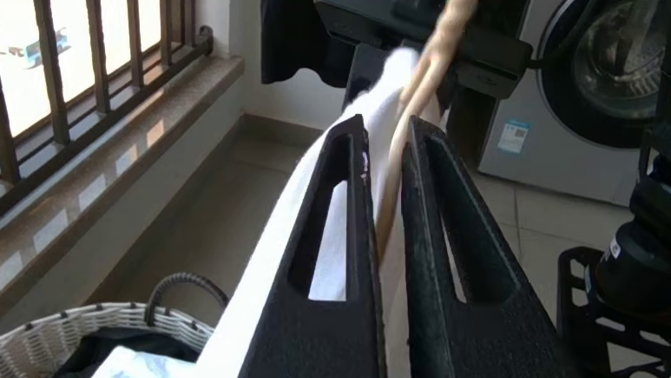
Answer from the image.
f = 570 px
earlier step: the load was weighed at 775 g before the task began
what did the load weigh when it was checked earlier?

it weighed 775 g.

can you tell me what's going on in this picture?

a black gripper is by a white cloth on a tiled balcony, with a wicker basket of laundry at the lower left, a railing along the left side and a front-loading washer at the upper right.

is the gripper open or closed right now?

mostly closed

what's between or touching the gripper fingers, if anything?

a white cloth

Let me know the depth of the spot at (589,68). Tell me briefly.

Approximately 152 centimeters.

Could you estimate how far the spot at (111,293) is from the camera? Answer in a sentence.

It's roughly 114 centimeters from the lens.

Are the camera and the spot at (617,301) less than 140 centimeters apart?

Yep

